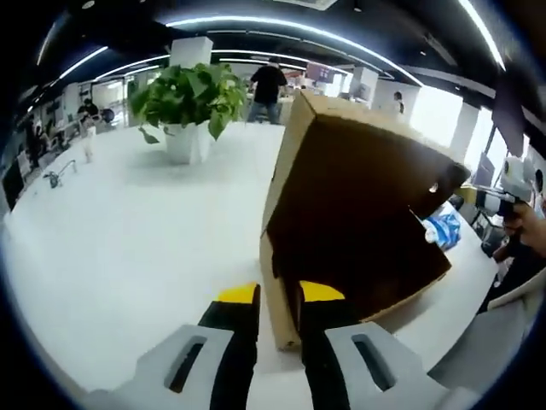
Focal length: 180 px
Estimate the true distance between the point at (x=273, y=108) and the white bench at pixel (x=128, y=248). Answer in meters. Leave out the unit.
=> 2.806
Is the point at (x=307, y=156) located more distant from the camera compared to the white bench at pixel (x=128, y=248)?
=> no
How far back from the lens is the point at (x=406, y=312) in meters? Leave out the unit.
=> 0.208
What's the camera's distance to the point at (x=273, y=108) in meters? Leave out the unit.
=> 2.554
